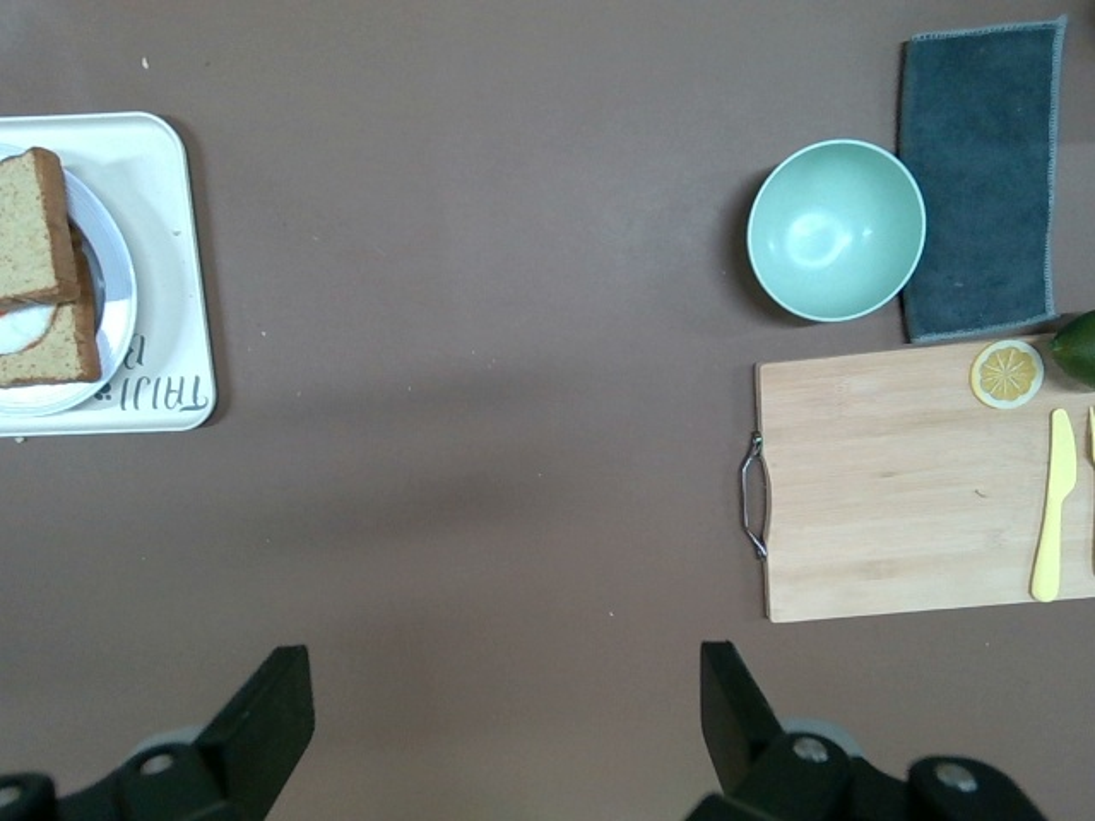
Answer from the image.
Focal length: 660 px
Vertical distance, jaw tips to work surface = 41.7 cm
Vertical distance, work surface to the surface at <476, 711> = 0.0 cm
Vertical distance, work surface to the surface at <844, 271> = 1.8 cm
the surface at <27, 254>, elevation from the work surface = 5.8 cm
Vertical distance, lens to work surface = 56.8 cm
